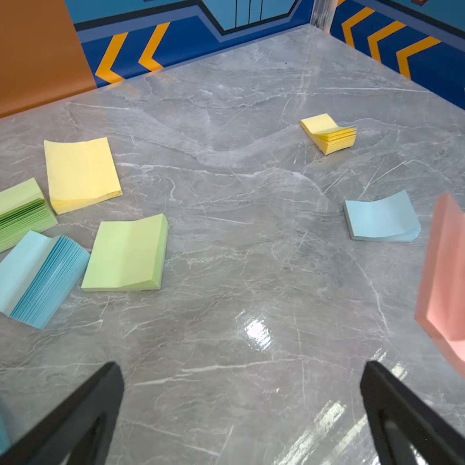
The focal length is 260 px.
the blue page at (384, 220) lateral displacement (cm): right: 17.6
the green page at (126, 262) distance along gripper axis (cm): 16.6
end effector to the blue page at (384, 220) axial (cm): 23.2
left or right the green page at (126, 262): left
